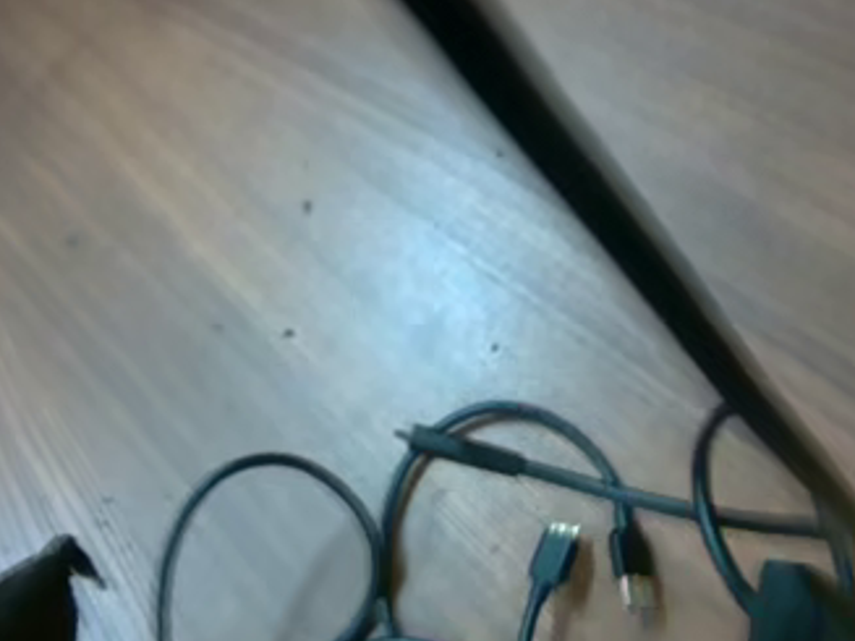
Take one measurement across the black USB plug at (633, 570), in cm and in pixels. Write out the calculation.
True span ≈ 3.4 cm
Endpoints: (625, 525), (642, 612)
Span in the image = √((642 - 625)² + (612 - 525)²) = 89 px
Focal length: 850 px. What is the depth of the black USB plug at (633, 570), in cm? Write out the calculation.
Distance from the camera = focal length · true span / span in the image = 850 · 3.4 / 89 = 32.5 cm
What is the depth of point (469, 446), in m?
0.389
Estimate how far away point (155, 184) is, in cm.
54.5
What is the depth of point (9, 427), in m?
0.497
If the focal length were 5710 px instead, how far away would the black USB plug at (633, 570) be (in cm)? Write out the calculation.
Distance from the camera = focal length · true span / span in the image = 5710 · 3.4 / 89 = 218.1 cm
